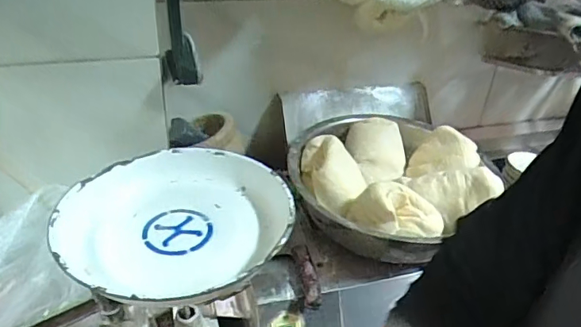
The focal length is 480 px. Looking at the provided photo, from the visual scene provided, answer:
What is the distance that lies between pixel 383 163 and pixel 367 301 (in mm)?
285

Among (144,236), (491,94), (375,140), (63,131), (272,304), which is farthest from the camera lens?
(491,94)

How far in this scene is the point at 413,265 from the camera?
0.784 meters

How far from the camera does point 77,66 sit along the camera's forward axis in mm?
608

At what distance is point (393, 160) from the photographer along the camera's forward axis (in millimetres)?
939

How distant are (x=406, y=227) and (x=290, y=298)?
8.30 inches

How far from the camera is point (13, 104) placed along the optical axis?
2.015ft

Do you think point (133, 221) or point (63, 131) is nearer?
point (133, 221)

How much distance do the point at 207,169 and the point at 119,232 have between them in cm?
14.9

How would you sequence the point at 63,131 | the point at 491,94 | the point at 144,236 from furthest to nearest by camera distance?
1. the point at 491,94
2. the point at 63,131
3. the point at 144,236

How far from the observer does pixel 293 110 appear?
0.967 metres

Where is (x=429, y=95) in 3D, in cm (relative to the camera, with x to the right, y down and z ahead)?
(31.1, -15.1, 106.4)

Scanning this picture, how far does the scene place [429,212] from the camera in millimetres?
752

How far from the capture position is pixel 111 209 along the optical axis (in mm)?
573

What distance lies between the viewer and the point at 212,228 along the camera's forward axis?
1.869ft

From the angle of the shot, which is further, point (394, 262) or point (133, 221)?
point (394, 262)

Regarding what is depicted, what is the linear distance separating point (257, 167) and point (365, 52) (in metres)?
0.372

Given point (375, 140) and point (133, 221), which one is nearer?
point (133, 221)

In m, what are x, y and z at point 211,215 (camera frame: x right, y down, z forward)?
(-0.098, 0.064, 0.588)

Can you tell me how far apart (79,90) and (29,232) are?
0.660ft

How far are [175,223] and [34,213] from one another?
21.6 cm

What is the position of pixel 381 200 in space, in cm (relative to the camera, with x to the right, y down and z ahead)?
(14.3, 5.8, 74.8)

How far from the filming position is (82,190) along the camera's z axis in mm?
569
